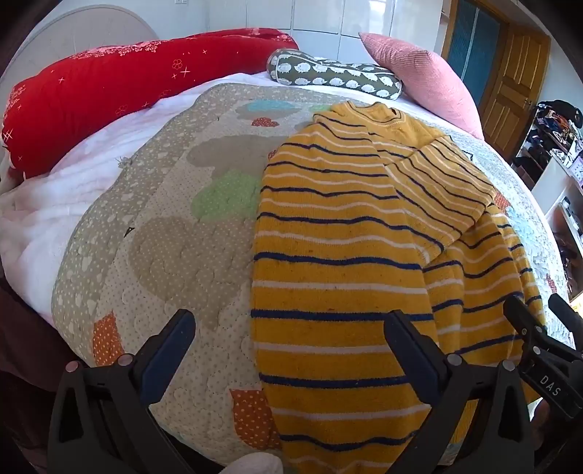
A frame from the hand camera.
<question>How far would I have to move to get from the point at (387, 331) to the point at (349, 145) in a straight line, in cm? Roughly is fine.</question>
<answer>25 cm</answer>
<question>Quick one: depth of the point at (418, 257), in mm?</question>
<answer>165 mm</answer>
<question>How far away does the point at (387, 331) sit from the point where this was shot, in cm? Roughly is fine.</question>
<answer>9 cm</answer>
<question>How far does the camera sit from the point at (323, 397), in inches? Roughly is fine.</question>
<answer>4 in</answer>
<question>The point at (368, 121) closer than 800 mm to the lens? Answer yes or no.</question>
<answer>yes</answer>
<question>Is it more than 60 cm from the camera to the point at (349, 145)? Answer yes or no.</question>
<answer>no</answer>
